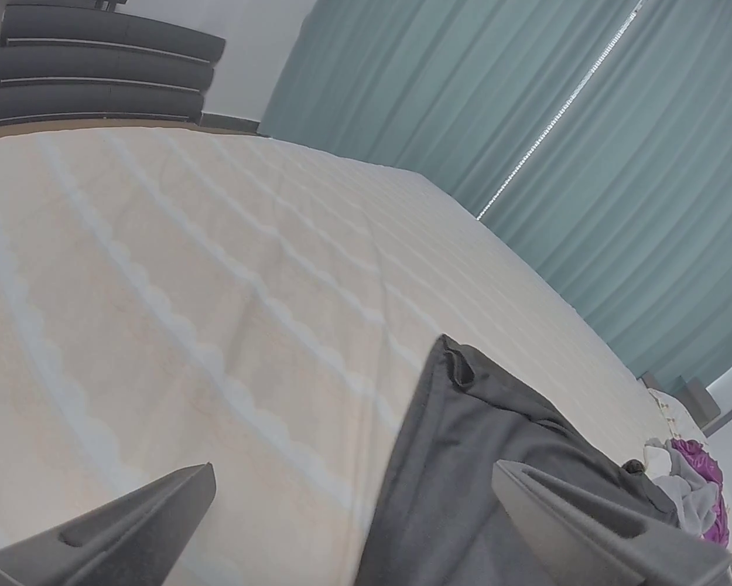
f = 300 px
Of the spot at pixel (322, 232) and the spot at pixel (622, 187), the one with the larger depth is the spot at pixel (622, 187).
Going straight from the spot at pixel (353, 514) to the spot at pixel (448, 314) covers 29 centimeters.
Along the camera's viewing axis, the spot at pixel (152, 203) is 25 centimeters out.
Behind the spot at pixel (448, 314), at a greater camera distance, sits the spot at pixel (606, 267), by 94 centimeters.
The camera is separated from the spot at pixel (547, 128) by 130 centimeters.
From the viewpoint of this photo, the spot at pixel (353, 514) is 15 centimeters away.
